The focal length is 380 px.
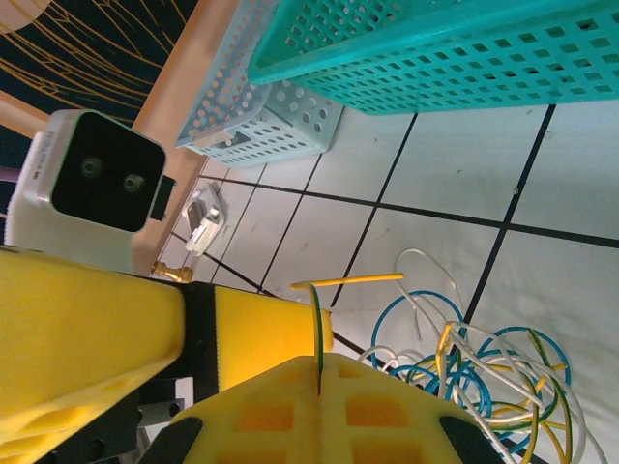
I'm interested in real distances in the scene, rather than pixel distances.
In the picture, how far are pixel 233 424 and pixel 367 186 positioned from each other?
0.845 feet

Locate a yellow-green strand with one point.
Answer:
(318, 330)

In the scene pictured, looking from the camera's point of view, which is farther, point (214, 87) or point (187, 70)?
point (187, 70)

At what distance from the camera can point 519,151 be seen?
21.8cm

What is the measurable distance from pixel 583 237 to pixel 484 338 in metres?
0.067

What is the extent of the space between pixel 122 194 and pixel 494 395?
191mm

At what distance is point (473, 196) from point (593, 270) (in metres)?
0.077

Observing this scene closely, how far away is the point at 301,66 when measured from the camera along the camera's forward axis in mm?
225

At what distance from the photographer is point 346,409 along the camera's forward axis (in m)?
0.067

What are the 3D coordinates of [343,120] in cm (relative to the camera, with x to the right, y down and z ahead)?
(3.3, -11.0, 36.4)

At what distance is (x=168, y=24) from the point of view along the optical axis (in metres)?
0.619

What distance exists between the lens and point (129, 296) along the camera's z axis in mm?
79

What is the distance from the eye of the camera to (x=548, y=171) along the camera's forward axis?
20.2 cm

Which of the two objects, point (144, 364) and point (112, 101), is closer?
point (144, 364)

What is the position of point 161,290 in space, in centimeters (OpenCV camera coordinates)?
(-3.3, 1.2, 8.5)

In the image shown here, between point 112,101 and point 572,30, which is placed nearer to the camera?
point 572,30

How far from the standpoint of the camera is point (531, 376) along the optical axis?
0.169 m

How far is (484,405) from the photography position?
17.6cm
